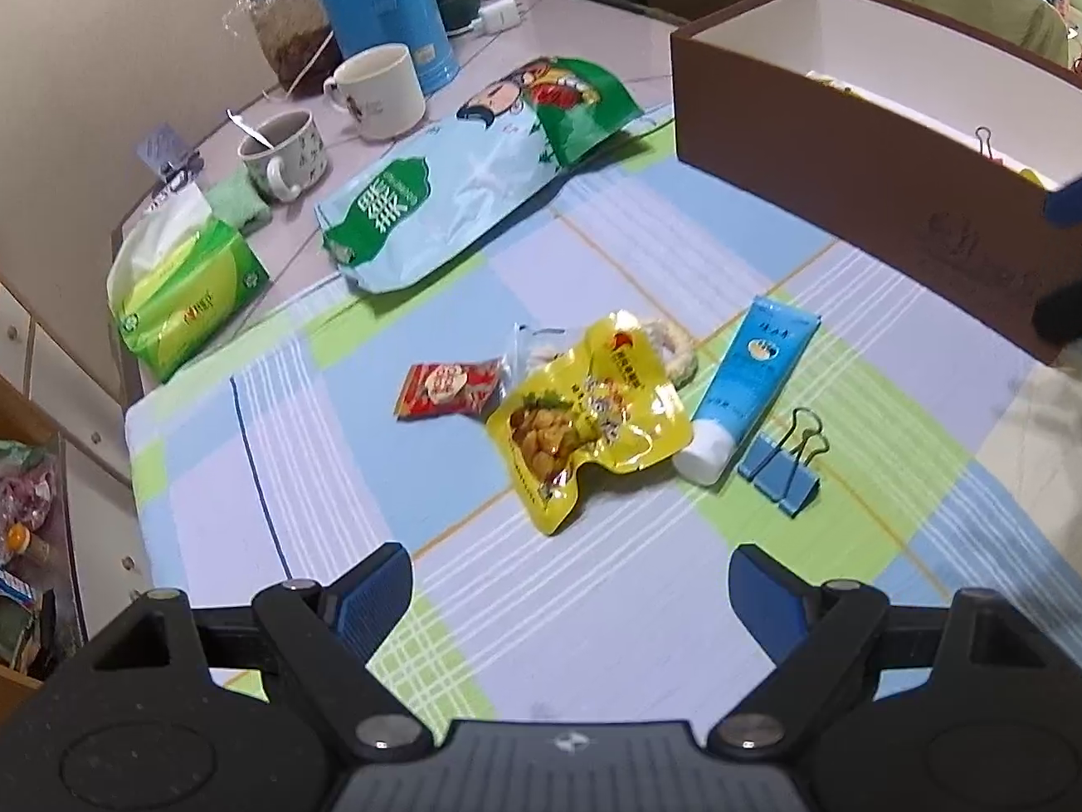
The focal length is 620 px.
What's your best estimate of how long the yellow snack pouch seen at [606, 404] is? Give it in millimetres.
101 millimetres or so.
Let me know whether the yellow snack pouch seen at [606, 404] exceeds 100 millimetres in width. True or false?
false
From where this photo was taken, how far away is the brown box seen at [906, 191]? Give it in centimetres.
It's 33.7 centimetres away.
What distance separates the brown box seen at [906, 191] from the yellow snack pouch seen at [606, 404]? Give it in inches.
It comes to 9.4 inches.
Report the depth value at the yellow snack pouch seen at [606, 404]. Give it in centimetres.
Close to 32.4 centimetres.
